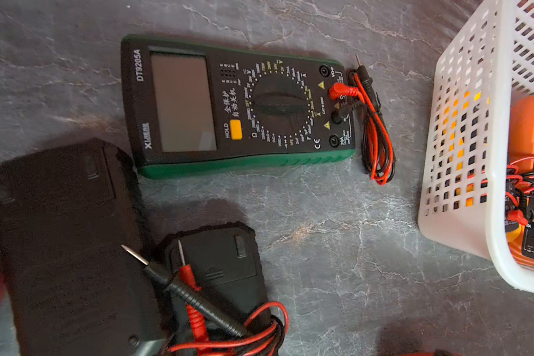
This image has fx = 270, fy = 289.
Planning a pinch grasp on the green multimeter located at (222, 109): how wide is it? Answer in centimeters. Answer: 8.0 cm.
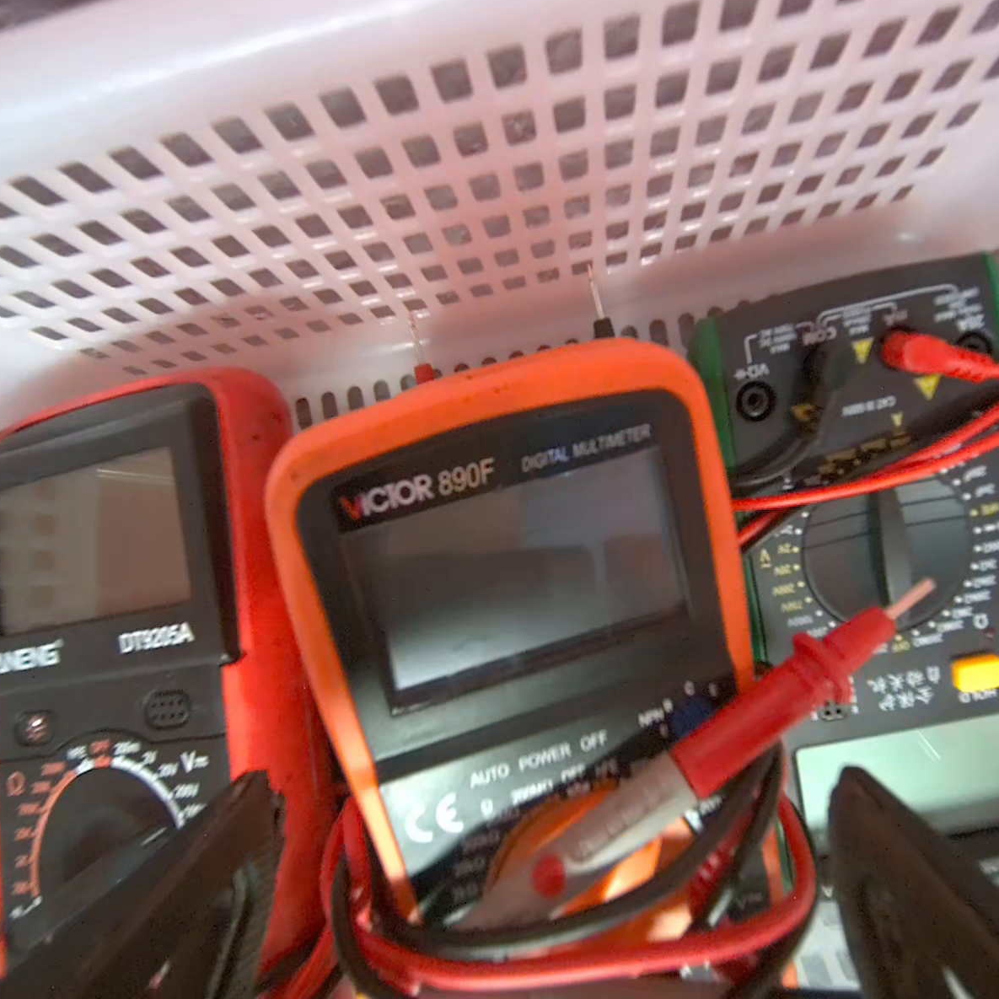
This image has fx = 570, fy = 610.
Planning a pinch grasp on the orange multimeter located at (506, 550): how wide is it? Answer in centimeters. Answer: 8.1 cm.
